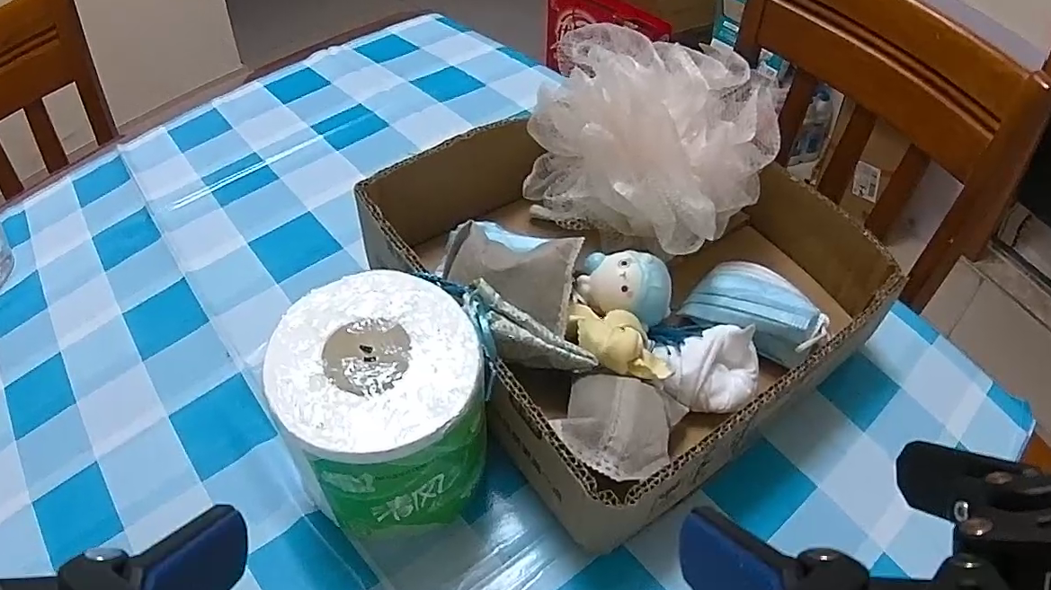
If a caption for this image read 'the toilet roll is on the left, the blue face mask is on the right', would the caption contain an error?
[a] yes [b] no
Answer: b
Suppose the robot spins its wrist half a turn around the camera's viewing axis. Would the toilet roll then appear left or right of the pink bath pouf?
[a] right [b] left
Answer: a
Sweeping a ruler's edge top-to-bottom across the picture, which object does it meet first, the blue face mask or the toilet roll?
[a] the toilet roll [b] the blue face mask
Answer: b
Starting from the middle of the photo, should the arm slide left or right to avoid the blue face mask?
[a] left [b] right
Answer: a
